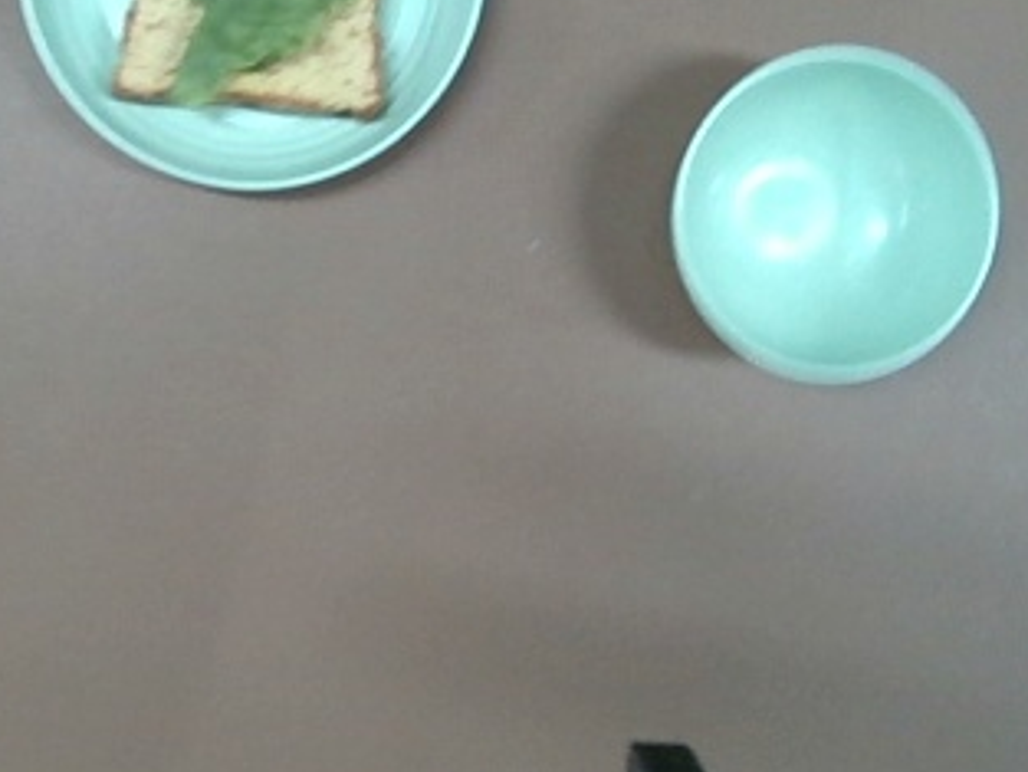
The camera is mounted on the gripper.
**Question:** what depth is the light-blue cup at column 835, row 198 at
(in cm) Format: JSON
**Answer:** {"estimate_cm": 56.6}

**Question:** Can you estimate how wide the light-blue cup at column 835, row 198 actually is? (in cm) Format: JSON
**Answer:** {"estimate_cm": 13.7}

